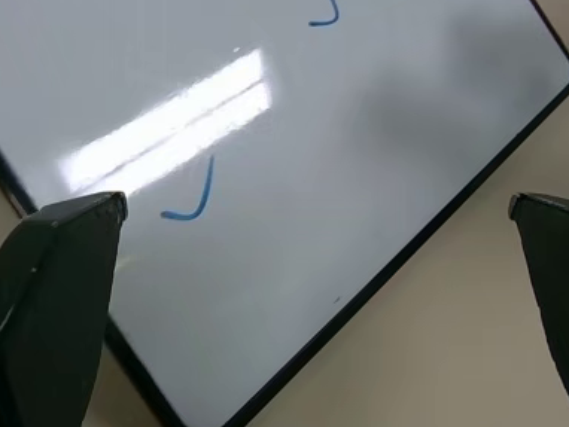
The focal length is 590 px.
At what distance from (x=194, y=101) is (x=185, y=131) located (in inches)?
0.49

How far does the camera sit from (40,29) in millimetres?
183

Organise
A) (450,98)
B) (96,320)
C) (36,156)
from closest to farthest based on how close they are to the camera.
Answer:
(96,320) < (36,156) < (450,98)

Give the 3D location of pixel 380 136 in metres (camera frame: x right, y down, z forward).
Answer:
(0.039, -0.032, 0.240)

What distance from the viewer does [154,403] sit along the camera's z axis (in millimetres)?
171

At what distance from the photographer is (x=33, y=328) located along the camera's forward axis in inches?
2.59

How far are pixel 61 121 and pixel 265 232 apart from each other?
7.5 cm

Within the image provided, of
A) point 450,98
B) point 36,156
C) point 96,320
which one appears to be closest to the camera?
point 96,320

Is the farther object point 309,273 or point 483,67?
point 483,67

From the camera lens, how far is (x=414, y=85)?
258mm

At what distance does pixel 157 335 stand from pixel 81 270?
0.096m

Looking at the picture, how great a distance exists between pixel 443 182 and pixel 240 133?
9.4 centimetres

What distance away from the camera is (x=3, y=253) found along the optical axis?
0.071 metres

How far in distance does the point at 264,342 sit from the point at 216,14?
122 millimetres

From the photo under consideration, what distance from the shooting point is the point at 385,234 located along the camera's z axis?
22.7 centimetres

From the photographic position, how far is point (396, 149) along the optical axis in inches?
9.52

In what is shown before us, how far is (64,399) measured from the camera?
74 millimetres

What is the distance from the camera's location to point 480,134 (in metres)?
0.271

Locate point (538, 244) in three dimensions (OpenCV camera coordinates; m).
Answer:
(0.042, 0.005, 0.098)

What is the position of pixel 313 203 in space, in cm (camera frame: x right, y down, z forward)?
(1.0, -0.4, 21.4)

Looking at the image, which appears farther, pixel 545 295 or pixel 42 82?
pixel 42 82

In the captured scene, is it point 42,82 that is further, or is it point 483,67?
point 483,67

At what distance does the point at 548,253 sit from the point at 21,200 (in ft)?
0.452
